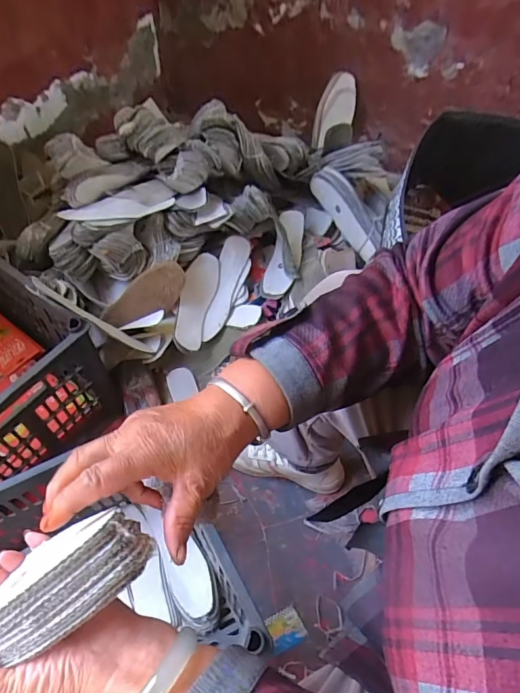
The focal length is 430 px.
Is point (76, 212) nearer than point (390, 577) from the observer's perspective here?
No

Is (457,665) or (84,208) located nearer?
(457,665)

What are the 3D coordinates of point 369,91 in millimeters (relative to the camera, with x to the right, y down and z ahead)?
(248, -575, 1279)

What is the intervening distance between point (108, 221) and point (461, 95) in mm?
884

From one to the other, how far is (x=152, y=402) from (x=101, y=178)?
42.4 cm

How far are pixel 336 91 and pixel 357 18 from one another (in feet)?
0.413

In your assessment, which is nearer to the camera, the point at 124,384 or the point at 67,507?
the point at 67,507

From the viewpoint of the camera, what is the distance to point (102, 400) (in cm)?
83.5

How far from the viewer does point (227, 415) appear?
287 mm

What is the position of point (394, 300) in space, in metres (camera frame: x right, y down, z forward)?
(0.099, -0.024, 0.360)

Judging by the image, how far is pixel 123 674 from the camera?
201 mm

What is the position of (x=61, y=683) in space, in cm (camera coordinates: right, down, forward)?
(-11.2, 19.1, 19.1)

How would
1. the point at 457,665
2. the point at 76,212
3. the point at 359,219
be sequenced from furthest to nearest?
1. the point at 359,219
2. the point at 76,212
3. the point at 457,665

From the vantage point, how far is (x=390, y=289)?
0.364 m

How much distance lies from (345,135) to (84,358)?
0.678 metres

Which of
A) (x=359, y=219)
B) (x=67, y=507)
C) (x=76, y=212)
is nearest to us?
(x=67, y=507)

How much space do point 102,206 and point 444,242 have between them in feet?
2.270

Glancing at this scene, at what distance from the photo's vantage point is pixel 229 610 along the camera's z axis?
637 millimetres

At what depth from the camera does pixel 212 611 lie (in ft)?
2.002

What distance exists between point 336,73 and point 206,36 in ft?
1.435

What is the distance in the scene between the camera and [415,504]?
0.251 meters

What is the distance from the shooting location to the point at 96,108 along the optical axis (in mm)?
1397

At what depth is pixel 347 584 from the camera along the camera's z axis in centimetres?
69.2
